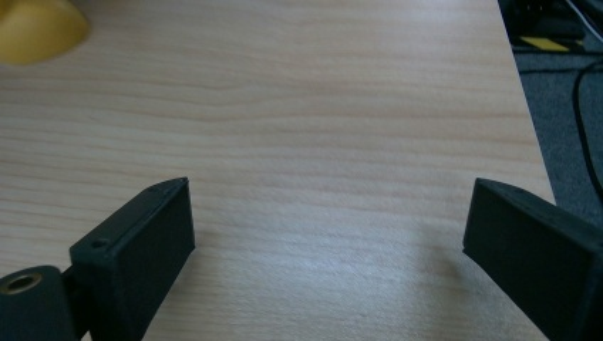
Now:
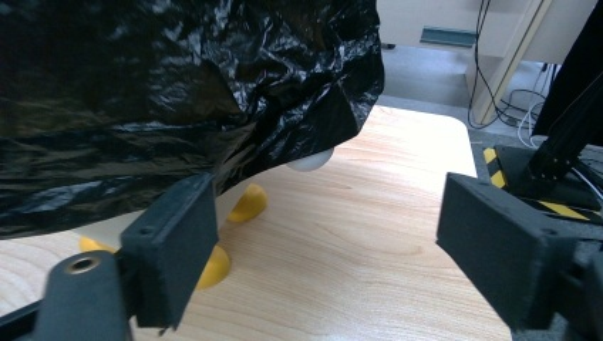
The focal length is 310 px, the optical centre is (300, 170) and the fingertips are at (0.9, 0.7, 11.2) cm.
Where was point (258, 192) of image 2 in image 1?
out of view
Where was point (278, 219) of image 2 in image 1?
out of view
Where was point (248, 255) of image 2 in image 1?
[115, 15]
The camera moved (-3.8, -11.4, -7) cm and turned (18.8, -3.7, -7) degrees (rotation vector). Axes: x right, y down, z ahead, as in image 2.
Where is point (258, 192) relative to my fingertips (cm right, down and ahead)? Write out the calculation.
In image 1: out of view, so can't triangulate
Depth ≈ 31.0 cm
Right of the camera = (x - centre x) × depth / focal length = (258 - 300) × 31.0 / 310 = -4.2 cm
Down from the camera = (y - centre y) × depth / focal length = (192 - 170) × 31.0 / 310 = 2.2 cm
From the fingertips = (right, down, depth) - fingertips = (-4.2, 2.2, 31.0) - (0.9, 0.7, 11.2) = (-5.1, 1.5, 19.8) cm
Between the fingers? no
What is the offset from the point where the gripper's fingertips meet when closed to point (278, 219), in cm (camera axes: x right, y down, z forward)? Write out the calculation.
In image 1: out of view, so can't triangulate
Depth ≈ 30.3 cm
Right of the camera = (x - centre x) × depth / focal length = (278 - 300) × 30.3 / 310 = -2.2 cm
Down from the camera = (y - centre y) × depth / focal length = (219 - 170) × 30.3 / 310 = 4.8 cm
From the fingertips = (right, down, depth) - fingertips = (-2.2, 4.8, 30.3) - (0.9, 0.7, 11.2) = (-3.1, 4.1, 19.1) cm
Between the fingers? no
